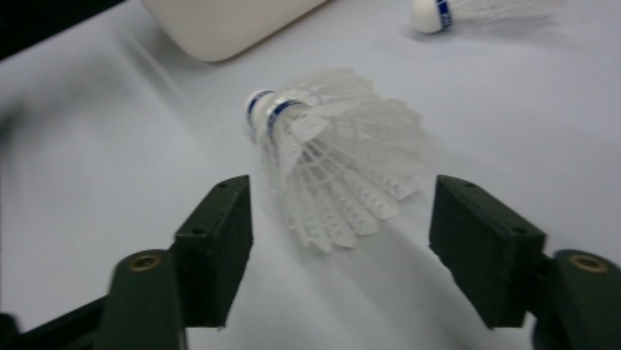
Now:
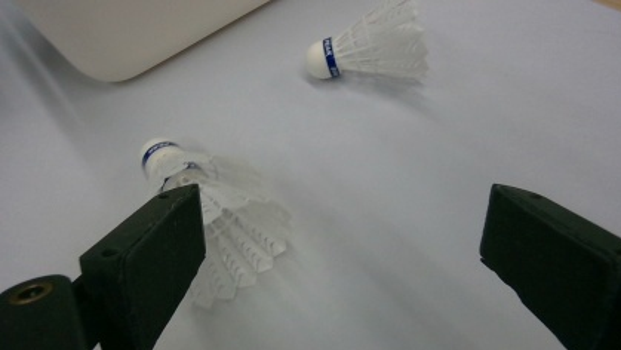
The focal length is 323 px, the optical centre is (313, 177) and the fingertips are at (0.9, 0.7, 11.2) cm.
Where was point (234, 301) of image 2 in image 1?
[355, 249]
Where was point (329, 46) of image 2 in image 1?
out of view
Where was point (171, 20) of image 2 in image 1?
out of view
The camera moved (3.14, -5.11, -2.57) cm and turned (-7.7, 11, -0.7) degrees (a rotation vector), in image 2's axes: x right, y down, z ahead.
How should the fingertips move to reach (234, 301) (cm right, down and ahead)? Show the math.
Match in image 1: (355, 249)
Lens distortion: small
Corrected for the turn = (355, 249) rotated by (7.7, -11, 0.7) degrees = (292, 204)
Parallax in y = 204 − 301 = -97 px
Pixels from centre = 204 − 177 = 27 px
Depth = (focal length × move down − pixels from centre × move ahead) ÷ parallax = (323 × (-5.11) − 27 × (-2.57)) ÷ (-97) = (-1650.53 − (-69.39)) ÷ (-97) = -1581.14 ÷ (-97) = 16.3 cm
Right of the camera = (x − centre x) × depth ÷ focal length = (234 − 313) × 16.3 ÷ 323 = -4.0 cm
Down from the camera = (y − centre y) × depth ÷ focal length = (301 − 177) × 16.3 ÷ 323 = 6.3 cm
From the fingertips = (right, down, depth) − fingertips = (-4.0, 6.3, 16.3) − (0.9, 0.7, 11.2) = (-4.9, 5.6, 5.1) cm
Is that point where the fingertips would close? no
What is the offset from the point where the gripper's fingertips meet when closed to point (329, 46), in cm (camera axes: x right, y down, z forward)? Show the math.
Match in image 1: out of view, so can't triangulate
Estimated depth ≈ 21.3 cm
Right of the camera = (x − centre x) × depth ÷ focal length = (329 − 313) × 21.3 ÷ 323 = 1.1 cm
Down from the camera = (y − centre y) × depth ÷ focal length = (46 − 177) × 21.3 ÷ 323 = -8.6 cm
From the fingertips = (right, down, depth) − fingertips = (1.1, -8.6, 21.3) − (0.9, 0.7, 11.2) = (0.2, -9.3, 10.1) cm
Is that point where the fingertips would close? no
